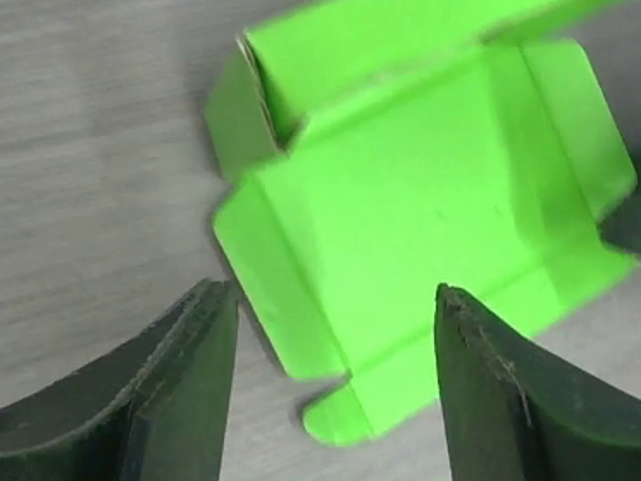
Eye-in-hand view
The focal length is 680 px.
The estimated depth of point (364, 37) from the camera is 14.7 cm.
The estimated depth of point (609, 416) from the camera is 7.2 cm.
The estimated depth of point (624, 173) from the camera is 26.7 cm.
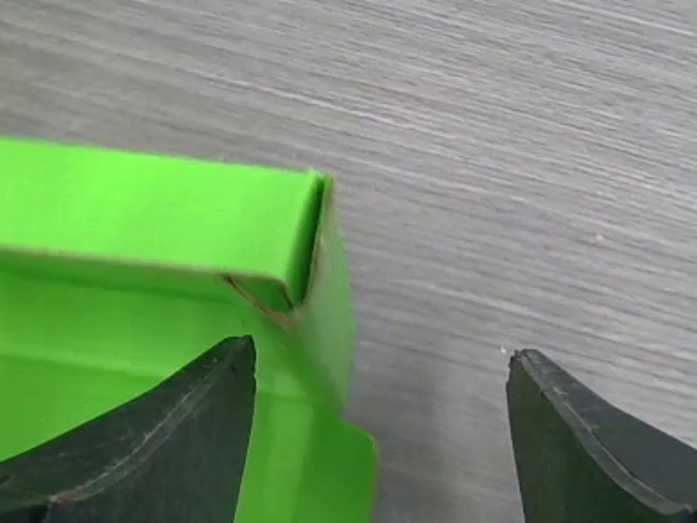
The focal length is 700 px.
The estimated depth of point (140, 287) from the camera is 19.9 cm.
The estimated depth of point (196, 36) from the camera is 23.7 cm.
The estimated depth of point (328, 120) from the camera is 22.6 cm.
